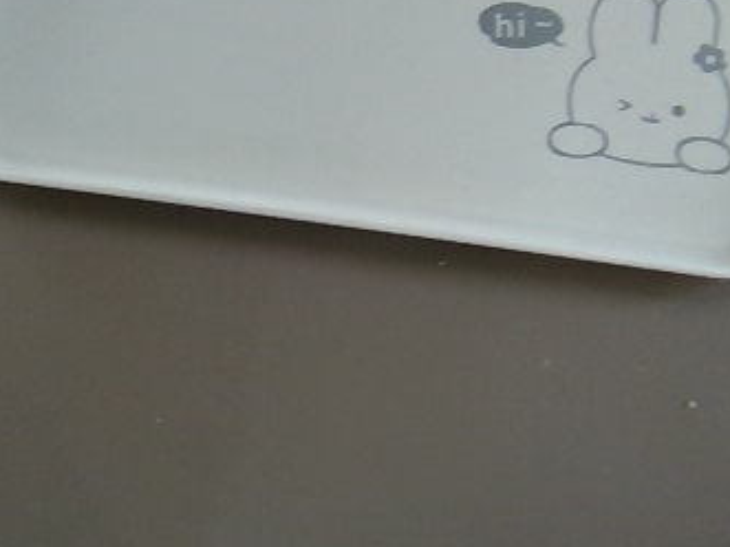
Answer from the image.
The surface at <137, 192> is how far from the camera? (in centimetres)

33.8 centimetres

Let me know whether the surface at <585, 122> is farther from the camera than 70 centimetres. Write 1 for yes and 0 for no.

0

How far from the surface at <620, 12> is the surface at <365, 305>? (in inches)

5.2 inches

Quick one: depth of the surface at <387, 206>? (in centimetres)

34.5 centimetres

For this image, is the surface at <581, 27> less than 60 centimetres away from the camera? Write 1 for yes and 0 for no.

1

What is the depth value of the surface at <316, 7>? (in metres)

0.356 metres

